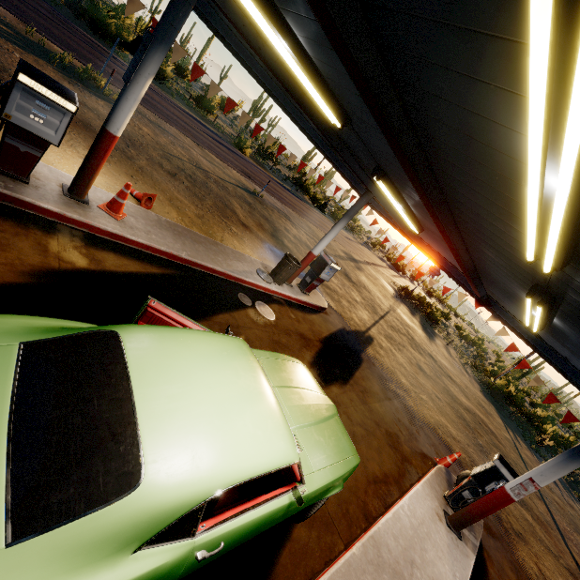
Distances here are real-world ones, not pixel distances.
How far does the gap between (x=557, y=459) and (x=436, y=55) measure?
699 cm

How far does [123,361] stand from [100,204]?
490cm

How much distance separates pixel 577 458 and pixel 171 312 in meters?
7.23

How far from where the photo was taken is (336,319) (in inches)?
469

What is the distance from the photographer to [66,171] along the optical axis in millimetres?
6173

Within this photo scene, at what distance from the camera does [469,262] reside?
651 cm

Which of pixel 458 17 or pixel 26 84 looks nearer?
pixel 458 17

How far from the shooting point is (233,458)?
7.24 feet

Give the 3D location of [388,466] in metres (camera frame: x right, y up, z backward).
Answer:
(2.14, -3.86, -6.53)

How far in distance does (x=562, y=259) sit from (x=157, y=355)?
11.5 feet

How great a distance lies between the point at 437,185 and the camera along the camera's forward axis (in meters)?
3.99

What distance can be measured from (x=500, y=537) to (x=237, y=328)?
351 inches

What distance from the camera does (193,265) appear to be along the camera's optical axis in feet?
22.7

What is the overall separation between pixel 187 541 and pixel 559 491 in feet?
80.7

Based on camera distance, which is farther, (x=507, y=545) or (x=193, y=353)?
(x=507, y=545)

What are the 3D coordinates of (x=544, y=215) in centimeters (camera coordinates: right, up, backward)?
(187, 55, -220)

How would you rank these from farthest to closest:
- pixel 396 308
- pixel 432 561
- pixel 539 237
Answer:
pixel 396 308, pixel 432 561, pixel 539 237

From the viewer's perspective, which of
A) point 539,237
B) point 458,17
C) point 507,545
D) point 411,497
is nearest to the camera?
point 458,17

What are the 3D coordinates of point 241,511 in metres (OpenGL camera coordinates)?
(-0.39, -1.79, -2.41)

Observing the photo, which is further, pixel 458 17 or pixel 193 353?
pixel 193 353

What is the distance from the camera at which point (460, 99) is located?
2.08 m

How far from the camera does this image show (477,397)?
2063 centimetres

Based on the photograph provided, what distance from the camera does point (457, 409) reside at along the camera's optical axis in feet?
48.0
